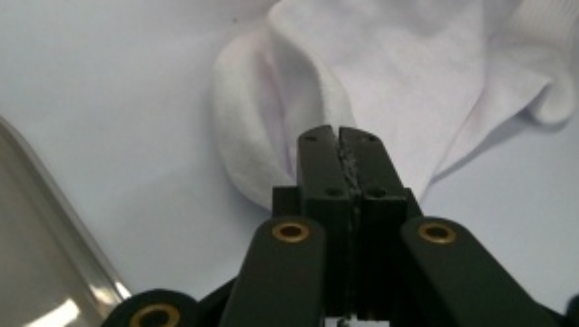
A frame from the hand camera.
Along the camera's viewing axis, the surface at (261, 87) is 5.9 inches out.
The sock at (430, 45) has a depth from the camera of 7.2 inches.
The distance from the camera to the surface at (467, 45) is 7.2 inches.
